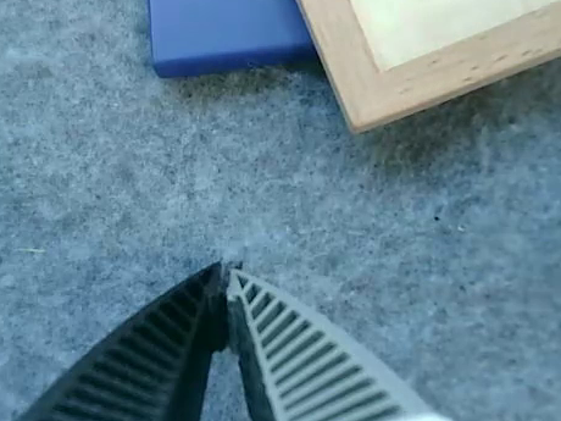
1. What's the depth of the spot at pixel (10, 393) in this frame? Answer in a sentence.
In this image, the depth of the spot at pixel (10, 393) is roughly 14.2 centimeters.
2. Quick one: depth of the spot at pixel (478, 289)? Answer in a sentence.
The estimated depth of the spot at pixel (478, 289) from the camera is 12.6 centimeters.
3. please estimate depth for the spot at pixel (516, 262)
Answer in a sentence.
In camera coordinates, the spot at pixel (516, 262) has a depth of 12.6 centimeters.
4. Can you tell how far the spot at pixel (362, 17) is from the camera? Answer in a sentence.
The picture puts the spot at pixel (362, 17) at a depth of 12.6 centimeters.
